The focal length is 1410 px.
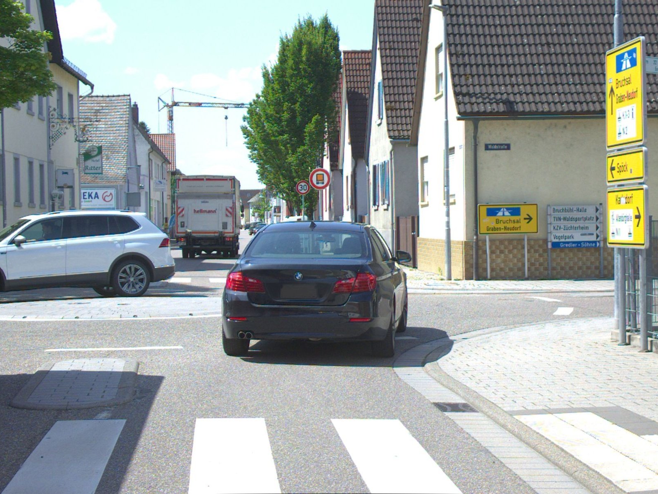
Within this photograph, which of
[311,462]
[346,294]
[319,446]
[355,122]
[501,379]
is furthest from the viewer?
[355,122]

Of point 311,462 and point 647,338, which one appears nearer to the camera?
point 311,462

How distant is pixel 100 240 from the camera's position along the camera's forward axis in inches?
1028

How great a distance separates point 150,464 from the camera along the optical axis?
8.62m

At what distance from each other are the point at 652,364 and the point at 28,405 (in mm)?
6317

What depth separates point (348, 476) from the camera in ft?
27.5

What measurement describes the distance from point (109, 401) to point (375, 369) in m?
3.59

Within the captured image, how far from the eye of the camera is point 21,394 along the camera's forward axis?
1228cm

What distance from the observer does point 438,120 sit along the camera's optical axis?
127 ft

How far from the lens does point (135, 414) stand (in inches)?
431

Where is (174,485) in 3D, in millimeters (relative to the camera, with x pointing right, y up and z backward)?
(-882, -1346, -8029)

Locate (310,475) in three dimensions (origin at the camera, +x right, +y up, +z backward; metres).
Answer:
(-0.11, -1.37, -8.52)

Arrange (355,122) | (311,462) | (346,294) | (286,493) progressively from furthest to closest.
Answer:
1. (355,122)
2. (346,294)
3. (311,462)
4. (286,493)

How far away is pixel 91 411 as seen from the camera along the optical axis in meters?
10.9

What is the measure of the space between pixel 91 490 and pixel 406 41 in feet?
137

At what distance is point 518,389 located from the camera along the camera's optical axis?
12.4m

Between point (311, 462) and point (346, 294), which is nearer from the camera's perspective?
point (311, 462)

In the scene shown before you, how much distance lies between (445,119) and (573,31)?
4.61 metres

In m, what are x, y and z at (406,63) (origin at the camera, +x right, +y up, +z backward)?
(2.66, 6.22, -48.21)

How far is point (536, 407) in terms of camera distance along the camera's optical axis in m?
11.2

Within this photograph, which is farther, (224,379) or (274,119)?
(274,119)

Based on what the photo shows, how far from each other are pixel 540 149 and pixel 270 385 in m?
20.7

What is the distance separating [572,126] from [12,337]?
17910mm
